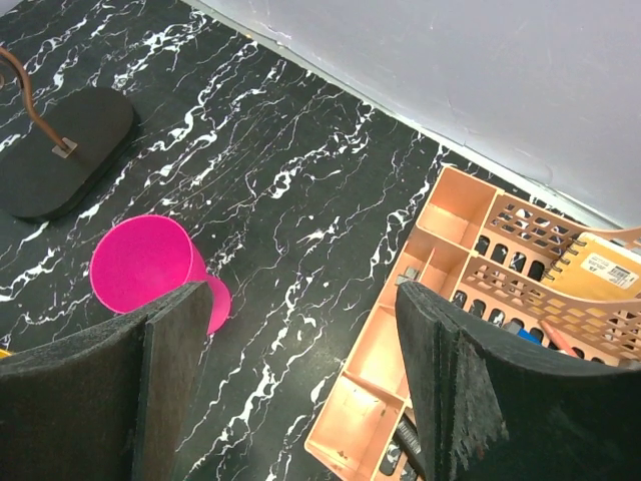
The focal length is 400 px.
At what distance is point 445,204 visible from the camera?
496mm

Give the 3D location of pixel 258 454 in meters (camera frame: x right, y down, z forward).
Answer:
(-0.066, 0.222, 0.413)

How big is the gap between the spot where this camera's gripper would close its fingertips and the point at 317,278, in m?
0.331

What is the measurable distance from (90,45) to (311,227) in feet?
1.545

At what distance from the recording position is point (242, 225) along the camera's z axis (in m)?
0.505

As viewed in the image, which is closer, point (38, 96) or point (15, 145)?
point (15, 145)

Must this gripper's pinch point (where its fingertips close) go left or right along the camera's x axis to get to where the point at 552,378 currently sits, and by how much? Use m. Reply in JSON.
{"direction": "right", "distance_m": 0.041}

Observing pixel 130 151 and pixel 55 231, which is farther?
pixel 130 151

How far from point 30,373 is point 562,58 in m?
0.496

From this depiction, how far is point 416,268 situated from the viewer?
471mm

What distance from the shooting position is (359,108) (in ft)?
1.865

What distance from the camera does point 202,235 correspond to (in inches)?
19.70

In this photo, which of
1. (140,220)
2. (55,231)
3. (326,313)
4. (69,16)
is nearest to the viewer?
(140,220)

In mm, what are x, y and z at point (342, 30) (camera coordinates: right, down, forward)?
(28, -292, 535)

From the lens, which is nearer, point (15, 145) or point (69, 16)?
point (15, 145)

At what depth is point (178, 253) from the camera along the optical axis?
38.1 cm

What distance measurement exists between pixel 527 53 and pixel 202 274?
40.4cm

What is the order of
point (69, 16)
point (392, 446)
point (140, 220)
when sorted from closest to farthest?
point (140, 220)
point (392, 446)
point (69, 16)

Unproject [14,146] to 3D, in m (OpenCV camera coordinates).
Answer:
(-0.418, -0.133, 0.530)

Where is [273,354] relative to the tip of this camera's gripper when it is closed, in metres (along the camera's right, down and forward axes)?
(-0.046, 0.109, 0.300)

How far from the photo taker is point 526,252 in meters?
0.484

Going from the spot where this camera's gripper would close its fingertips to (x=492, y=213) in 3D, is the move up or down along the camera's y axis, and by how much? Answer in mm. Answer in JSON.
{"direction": "up", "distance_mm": 52}

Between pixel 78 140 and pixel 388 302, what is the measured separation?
46.2 cm

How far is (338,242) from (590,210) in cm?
34.0

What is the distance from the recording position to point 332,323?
1.513 ft

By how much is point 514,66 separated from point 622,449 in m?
0.482

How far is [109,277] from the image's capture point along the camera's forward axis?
1.076 ft
